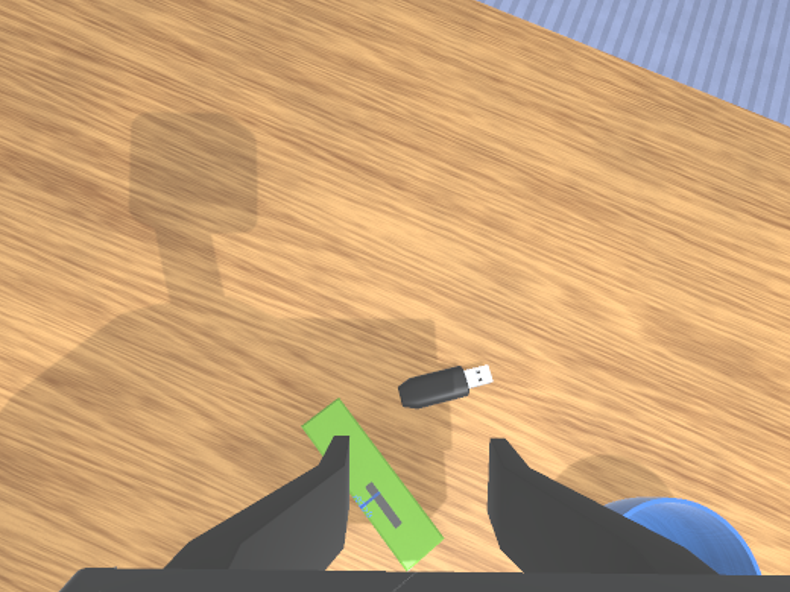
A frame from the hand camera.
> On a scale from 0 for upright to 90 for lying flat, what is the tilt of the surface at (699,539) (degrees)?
6
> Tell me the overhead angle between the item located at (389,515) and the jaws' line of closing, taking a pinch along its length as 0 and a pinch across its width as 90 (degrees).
51
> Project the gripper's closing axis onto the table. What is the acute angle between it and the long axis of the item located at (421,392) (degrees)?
15
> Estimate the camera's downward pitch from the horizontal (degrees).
72
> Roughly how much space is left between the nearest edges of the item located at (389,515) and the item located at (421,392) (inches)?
0.9
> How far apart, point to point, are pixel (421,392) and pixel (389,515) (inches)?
2.3
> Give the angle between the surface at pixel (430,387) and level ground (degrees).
0
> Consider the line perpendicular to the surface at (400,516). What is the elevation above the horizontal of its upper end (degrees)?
90
